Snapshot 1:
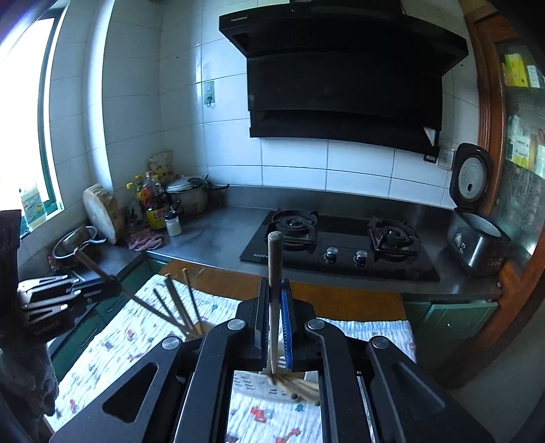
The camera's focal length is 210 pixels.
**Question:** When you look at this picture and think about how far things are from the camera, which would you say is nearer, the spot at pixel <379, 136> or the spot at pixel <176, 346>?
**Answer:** spot at pixel <176, 346>

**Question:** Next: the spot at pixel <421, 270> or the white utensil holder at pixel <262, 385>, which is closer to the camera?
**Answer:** white utensil holder at pixel <262, 385>

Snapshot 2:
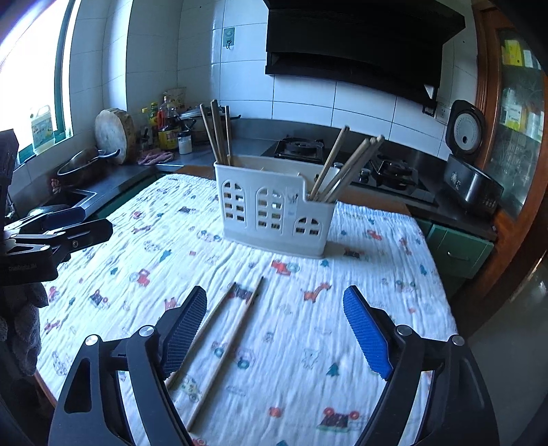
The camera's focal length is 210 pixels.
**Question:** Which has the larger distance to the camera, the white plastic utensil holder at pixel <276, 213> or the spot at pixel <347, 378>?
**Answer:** white plastic utensil holder at pixel <276, 213>

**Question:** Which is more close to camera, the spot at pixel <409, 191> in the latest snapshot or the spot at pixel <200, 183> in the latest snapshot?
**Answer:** spot at pixel <200, 183> in the latest snapshot

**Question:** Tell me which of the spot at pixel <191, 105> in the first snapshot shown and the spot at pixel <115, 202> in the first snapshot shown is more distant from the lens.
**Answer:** spot at pixel <191, 105> in the first snapshot shown

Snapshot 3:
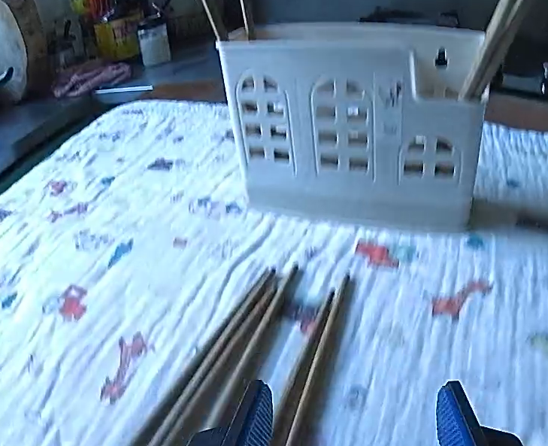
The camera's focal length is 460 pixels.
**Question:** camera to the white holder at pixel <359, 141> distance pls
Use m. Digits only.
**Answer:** 0.320

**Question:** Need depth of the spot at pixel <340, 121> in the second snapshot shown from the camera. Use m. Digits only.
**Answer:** 0.966

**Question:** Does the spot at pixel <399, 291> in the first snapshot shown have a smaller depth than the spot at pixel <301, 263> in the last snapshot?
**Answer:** No

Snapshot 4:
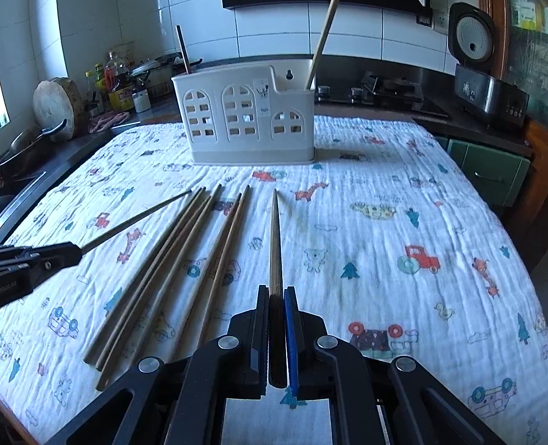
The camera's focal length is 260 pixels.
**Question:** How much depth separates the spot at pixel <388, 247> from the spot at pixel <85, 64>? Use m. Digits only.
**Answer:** 0.533

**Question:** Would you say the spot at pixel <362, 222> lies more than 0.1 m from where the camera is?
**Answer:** Yes

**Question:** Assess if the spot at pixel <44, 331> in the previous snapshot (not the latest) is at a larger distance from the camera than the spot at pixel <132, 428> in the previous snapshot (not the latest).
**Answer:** Yes

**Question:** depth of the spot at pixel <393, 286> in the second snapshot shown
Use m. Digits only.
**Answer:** 0.308

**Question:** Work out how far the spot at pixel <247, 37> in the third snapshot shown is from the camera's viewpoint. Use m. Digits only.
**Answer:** 0.359

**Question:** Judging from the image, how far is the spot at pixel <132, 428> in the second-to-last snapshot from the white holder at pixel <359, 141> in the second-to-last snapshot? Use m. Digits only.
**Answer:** 0.237

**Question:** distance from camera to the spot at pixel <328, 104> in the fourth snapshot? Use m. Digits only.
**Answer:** 0.689

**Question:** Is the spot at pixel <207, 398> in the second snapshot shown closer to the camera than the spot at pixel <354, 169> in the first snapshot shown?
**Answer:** Yes

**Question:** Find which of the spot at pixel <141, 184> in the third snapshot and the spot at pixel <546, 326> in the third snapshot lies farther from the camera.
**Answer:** spot at pixel <141, 184> in the third snapshot

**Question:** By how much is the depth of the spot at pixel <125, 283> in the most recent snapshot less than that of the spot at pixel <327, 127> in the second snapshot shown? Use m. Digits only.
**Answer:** 0.777

